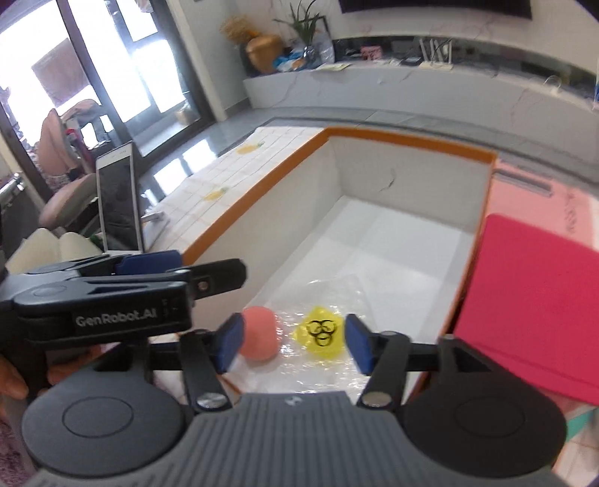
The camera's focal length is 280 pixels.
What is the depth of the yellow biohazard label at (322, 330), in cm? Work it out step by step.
True size ≈ 4.4 cm
Edges: (311, 352), (332, 312)
Apparent size = √((332 - 311)² + (352 - 312)²) = 45 px
Distance from the camera = focal length × true size / apparent size = 280 × 4.4 / 45 = 27.4 cm
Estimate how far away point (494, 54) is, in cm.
100.1
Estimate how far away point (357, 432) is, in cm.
4.8
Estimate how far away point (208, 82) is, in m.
2.137
